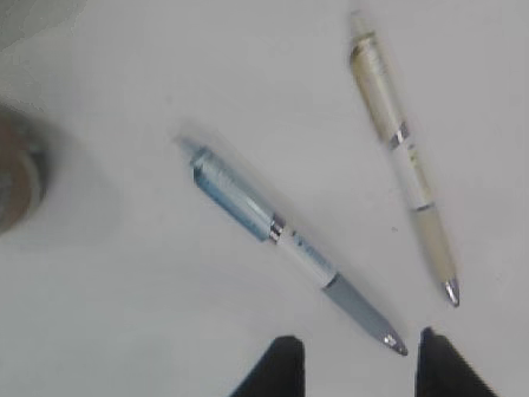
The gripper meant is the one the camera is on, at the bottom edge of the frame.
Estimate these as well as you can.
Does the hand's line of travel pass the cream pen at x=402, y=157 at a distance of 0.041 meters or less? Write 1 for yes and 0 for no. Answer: 1
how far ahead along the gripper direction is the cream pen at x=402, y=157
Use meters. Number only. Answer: 0.163
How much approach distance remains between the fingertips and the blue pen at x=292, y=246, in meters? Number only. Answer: 0.147
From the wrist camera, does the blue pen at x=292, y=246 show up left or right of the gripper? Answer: left
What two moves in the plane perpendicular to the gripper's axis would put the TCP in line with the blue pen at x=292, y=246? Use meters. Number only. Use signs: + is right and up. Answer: -0.031, -0.034
